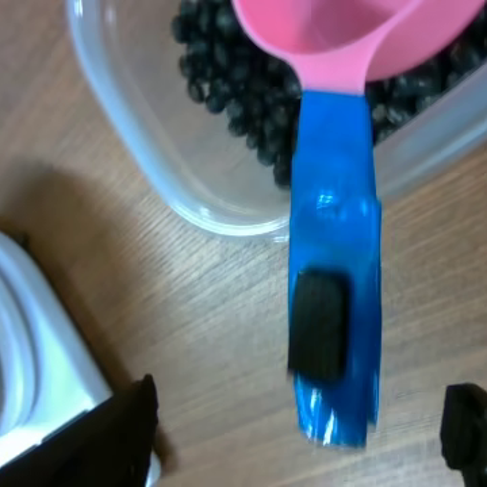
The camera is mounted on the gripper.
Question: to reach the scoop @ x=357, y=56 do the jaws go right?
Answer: Yes.

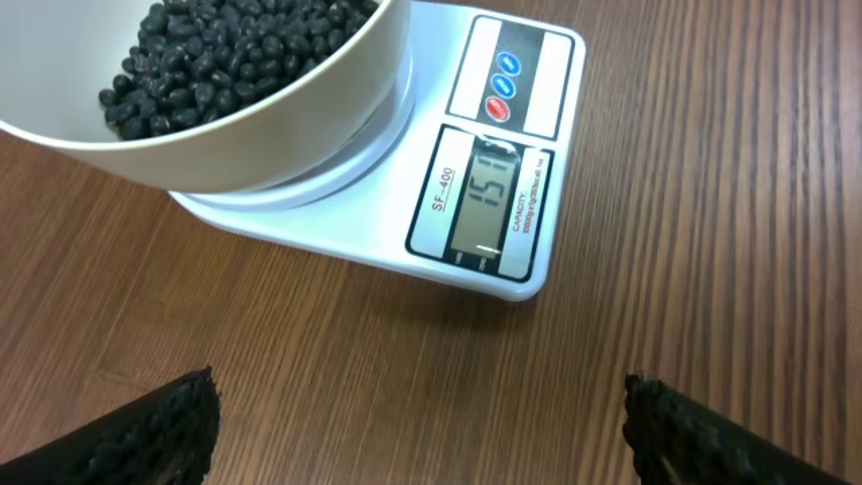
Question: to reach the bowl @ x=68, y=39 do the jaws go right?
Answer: No.

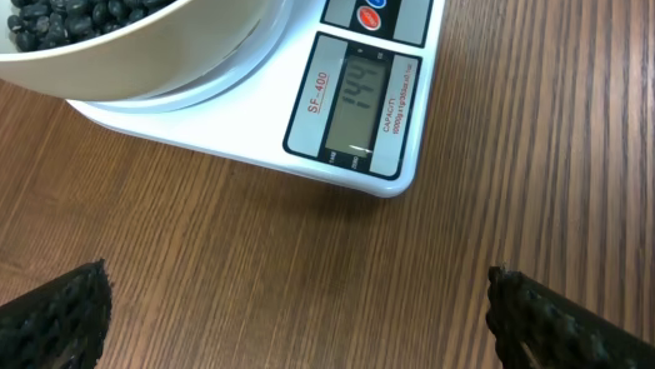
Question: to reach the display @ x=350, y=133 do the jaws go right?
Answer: Yes.

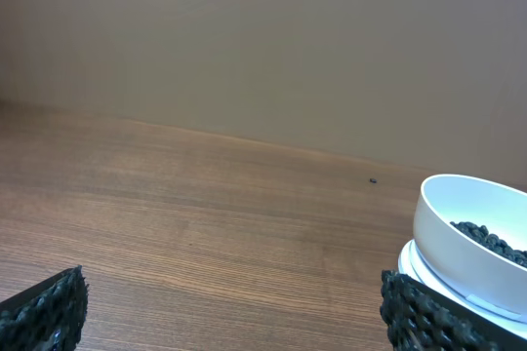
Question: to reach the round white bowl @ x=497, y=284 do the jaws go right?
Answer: Yes.

